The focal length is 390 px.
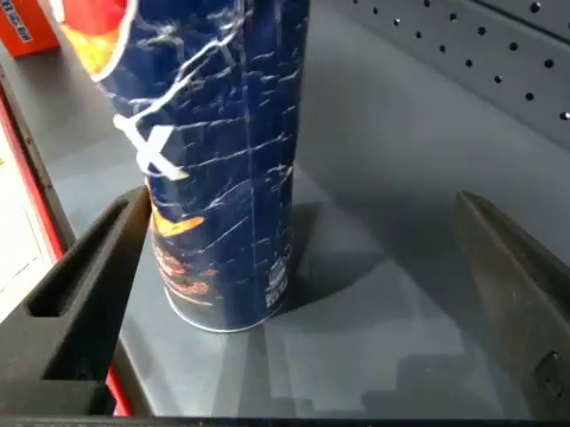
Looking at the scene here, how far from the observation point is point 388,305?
0.212 m

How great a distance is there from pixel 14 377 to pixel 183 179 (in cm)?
6.4

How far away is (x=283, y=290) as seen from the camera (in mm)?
198

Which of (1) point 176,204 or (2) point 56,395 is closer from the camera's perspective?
(2) point 56,395

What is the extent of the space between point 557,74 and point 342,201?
159 millimetres

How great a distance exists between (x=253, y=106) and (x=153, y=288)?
14.7 centimetres

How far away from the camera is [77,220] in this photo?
237 millimetres

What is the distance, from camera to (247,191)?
0.124m

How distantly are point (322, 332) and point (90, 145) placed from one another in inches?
8.31

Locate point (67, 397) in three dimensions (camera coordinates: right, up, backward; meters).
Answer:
(-0.034, -0.029, -0.060)

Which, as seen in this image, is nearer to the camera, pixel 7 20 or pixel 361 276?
pixel 361 276

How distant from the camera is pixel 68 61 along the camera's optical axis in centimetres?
33.6

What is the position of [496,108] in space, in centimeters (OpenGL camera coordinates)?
(16.1, 8.0, -29.6)

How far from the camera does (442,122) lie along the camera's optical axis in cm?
30.1

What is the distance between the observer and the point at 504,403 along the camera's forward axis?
0.182 meters

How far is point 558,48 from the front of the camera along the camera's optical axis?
0.790ft

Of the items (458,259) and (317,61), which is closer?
(458,259)

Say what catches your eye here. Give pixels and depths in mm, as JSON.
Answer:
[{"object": "can", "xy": [225, 178], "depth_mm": 117}]
